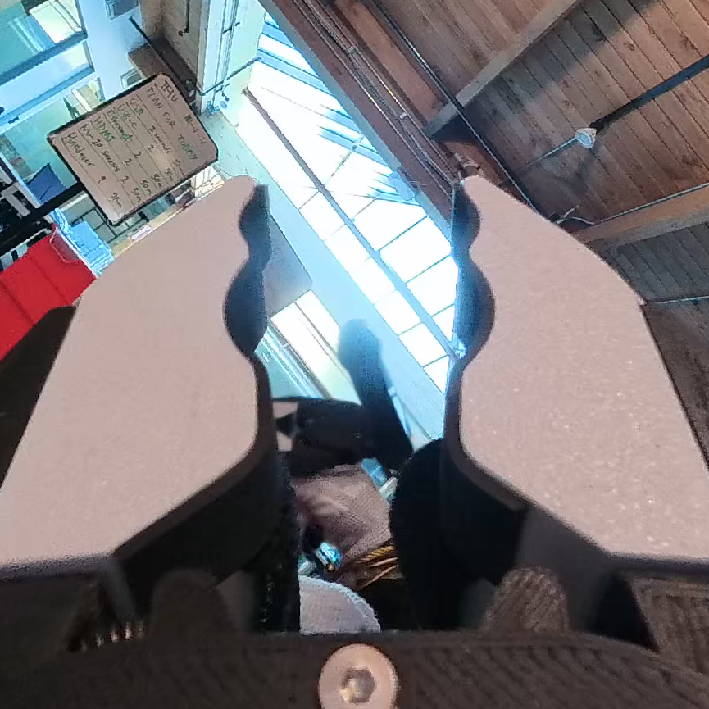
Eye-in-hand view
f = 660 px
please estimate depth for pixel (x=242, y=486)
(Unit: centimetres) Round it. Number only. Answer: 7
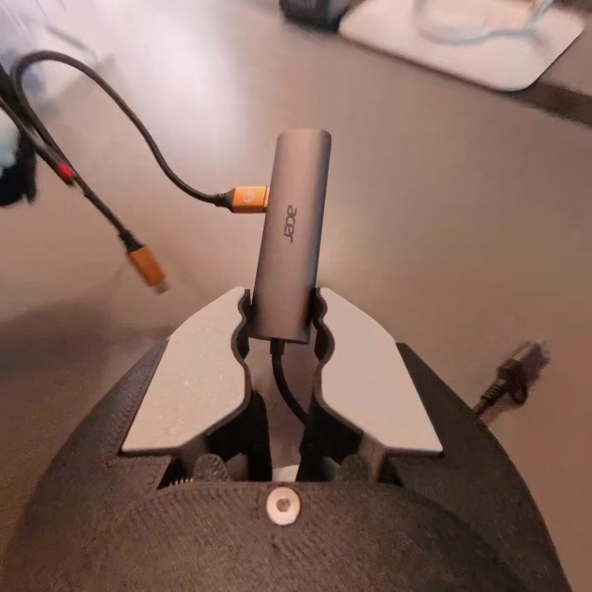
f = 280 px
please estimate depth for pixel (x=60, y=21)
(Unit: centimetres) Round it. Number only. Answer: 30
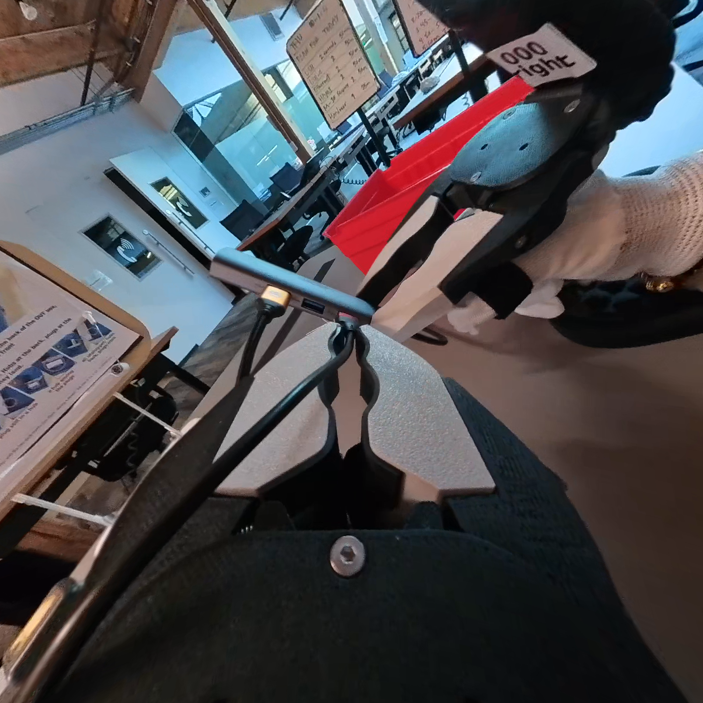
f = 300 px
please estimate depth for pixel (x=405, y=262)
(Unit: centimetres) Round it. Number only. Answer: 19
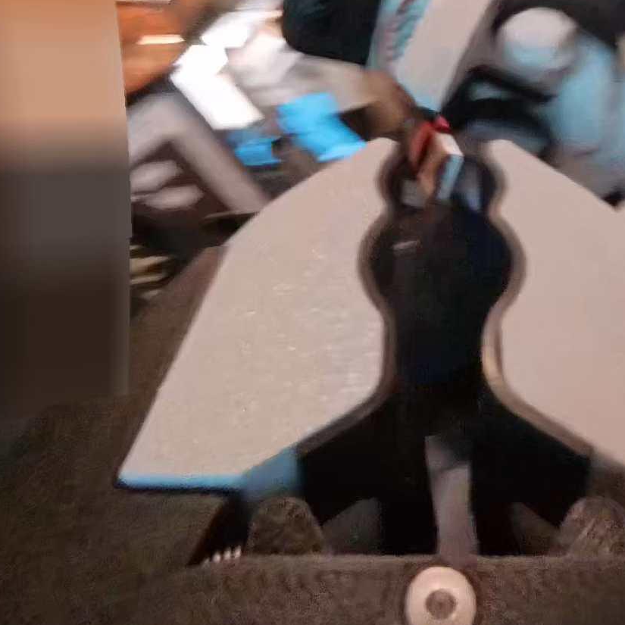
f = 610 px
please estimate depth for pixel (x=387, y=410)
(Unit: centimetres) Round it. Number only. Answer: 8
